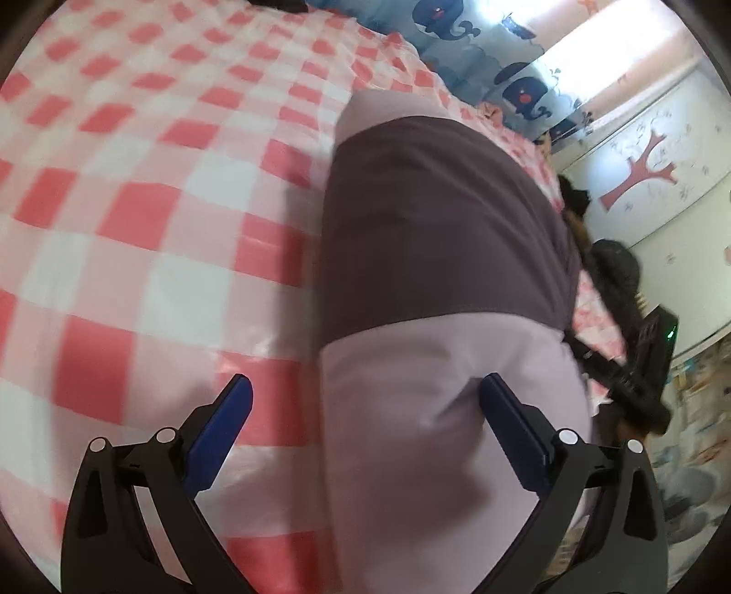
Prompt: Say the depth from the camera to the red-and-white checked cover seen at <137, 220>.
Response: The depth is 126 mm.

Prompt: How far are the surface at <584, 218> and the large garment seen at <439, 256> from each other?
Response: Just about 1737 mm.

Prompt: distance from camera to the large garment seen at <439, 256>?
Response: The camera is 124 mm from the large garment seen at <439, 256>.

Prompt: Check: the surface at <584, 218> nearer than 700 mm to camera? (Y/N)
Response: N

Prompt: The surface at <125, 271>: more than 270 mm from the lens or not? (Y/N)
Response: N

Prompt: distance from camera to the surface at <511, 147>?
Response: Roughly 881 mm from the viewpoint.

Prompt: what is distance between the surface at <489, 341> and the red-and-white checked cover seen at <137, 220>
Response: Somewhere around 201 mm.

